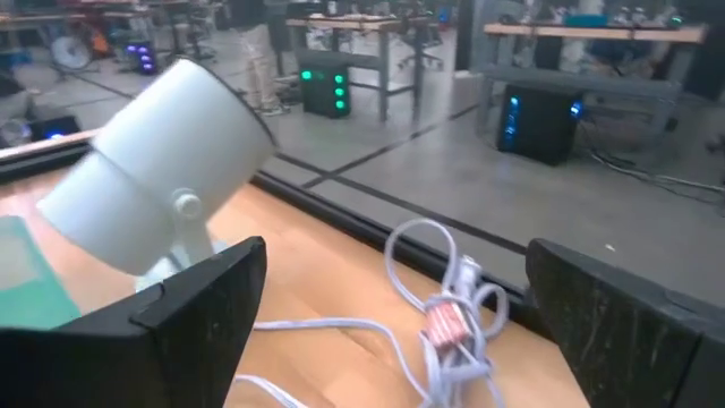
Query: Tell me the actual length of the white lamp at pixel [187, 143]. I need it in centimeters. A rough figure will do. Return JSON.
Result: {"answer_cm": 15}
